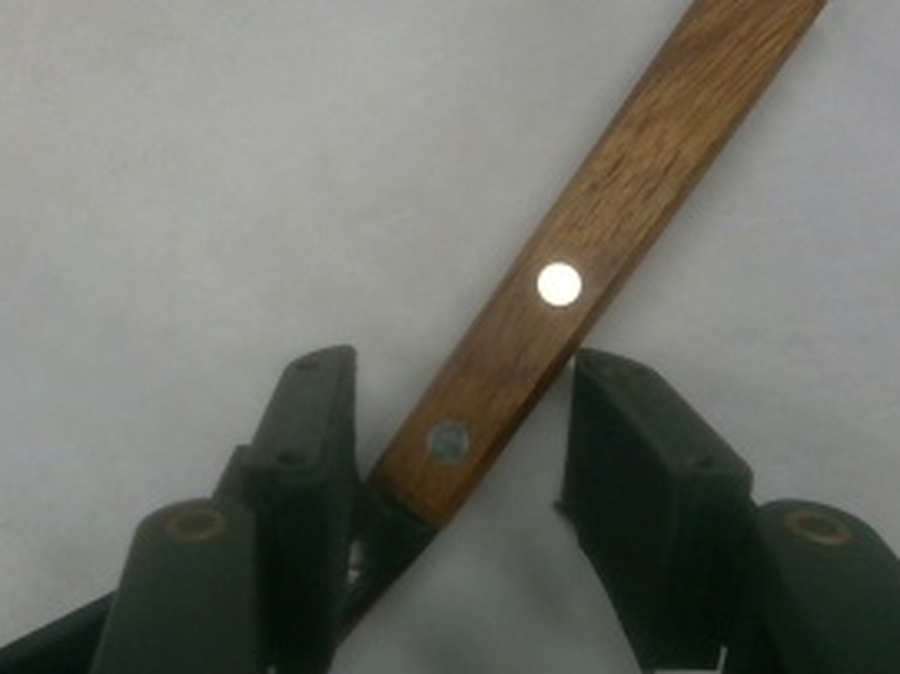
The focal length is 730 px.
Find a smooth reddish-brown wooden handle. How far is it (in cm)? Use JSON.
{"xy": [758, 4], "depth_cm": 10.3}
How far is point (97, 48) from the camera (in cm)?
12.2
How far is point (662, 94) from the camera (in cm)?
10.3
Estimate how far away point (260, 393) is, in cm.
11.6
